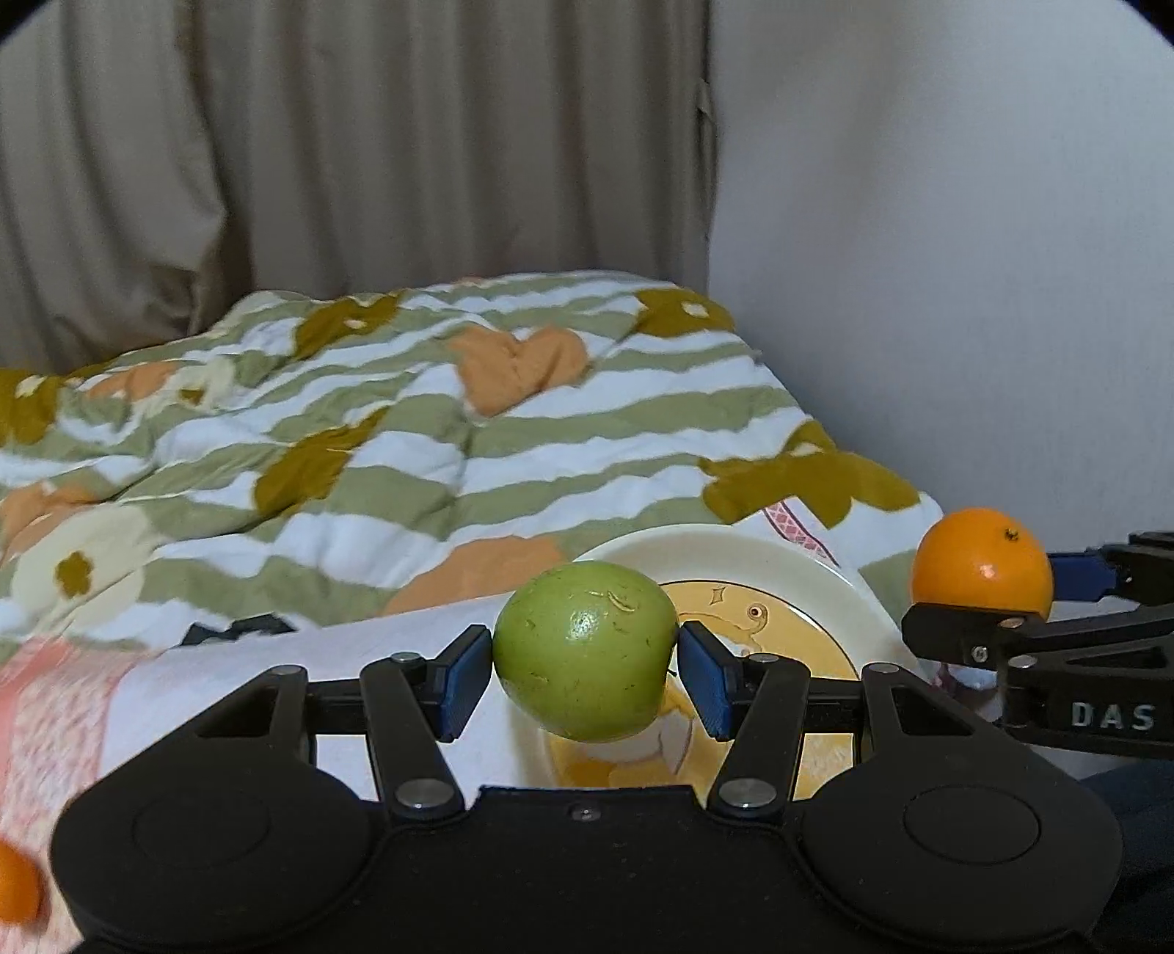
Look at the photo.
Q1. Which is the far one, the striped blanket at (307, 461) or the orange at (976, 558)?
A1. the striped blanket

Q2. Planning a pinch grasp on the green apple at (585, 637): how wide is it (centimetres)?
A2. 4.6 cm

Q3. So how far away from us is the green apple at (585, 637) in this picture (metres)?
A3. 0.131 m

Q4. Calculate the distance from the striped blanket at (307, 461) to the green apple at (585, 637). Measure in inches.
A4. 24.3 in

